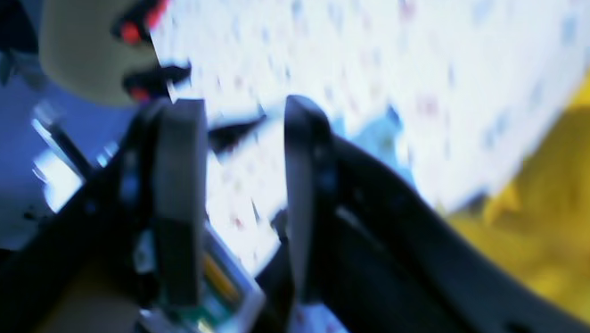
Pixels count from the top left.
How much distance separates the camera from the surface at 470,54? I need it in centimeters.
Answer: 26.8 cm from the camera.
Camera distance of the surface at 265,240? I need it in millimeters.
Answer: Somewhere near 336 mm.
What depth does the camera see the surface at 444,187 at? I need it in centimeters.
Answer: It's 26.0 cm away.
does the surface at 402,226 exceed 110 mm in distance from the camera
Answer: no
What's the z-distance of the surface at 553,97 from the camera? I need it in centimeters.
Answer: 23.7 cm.
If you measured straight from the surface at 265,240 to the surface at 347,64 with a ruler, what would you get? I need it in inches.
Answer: 5.1 in or so.
